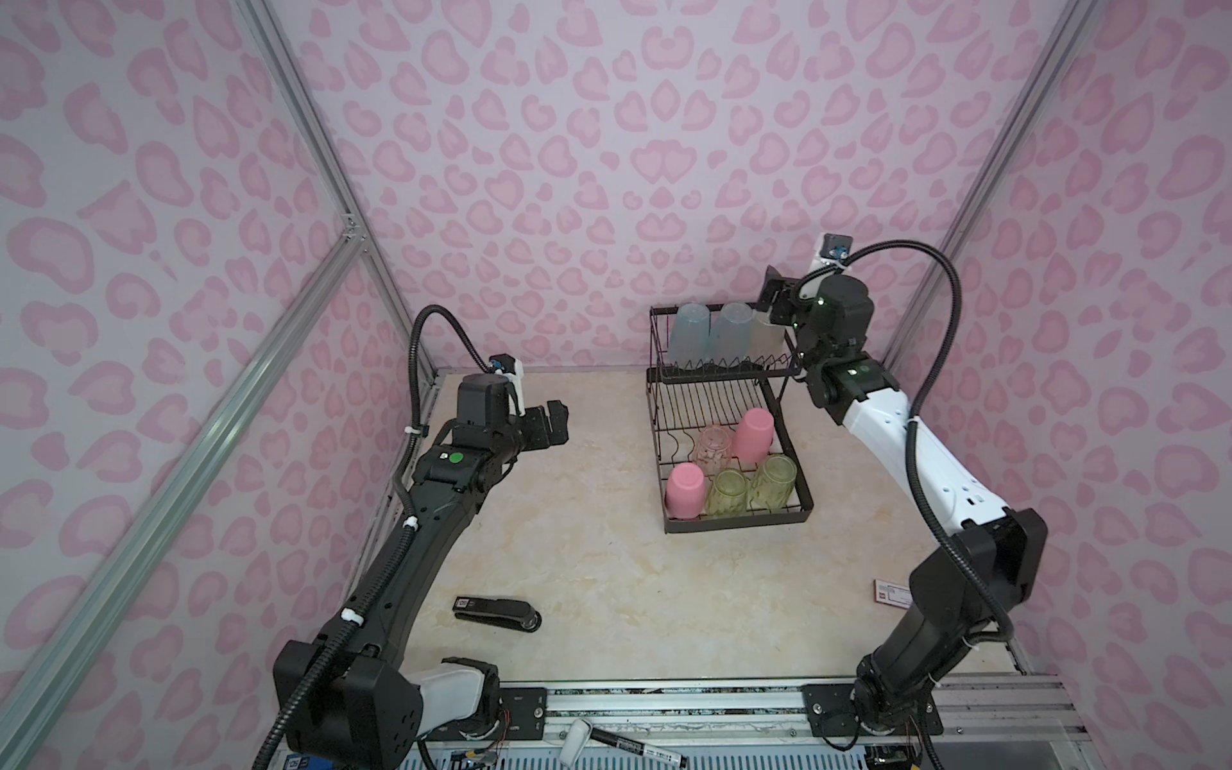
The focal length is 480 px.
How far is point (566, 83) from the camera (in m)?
0.793
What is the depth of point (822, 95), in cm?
80.9
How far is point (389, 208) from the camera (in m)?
0.934
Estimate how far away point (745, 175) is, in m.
0.908
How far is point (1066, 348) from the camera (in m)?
0.769
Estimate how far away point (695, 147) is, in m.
0.871
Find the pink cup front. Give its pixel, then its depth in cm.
(686, 483), 87.6 cm
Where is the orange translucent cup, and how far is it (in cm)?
(714, 443), 101.7 cm
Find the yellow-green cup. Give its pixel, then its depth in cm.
(770, 339), 95.0 cm
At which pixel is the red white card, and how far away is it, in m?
(899, 596), 0.858 m
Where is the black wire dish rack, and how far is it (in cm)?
(726, 441), 103.9 cm
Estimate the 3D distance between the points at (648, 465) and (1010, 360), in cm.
71.1
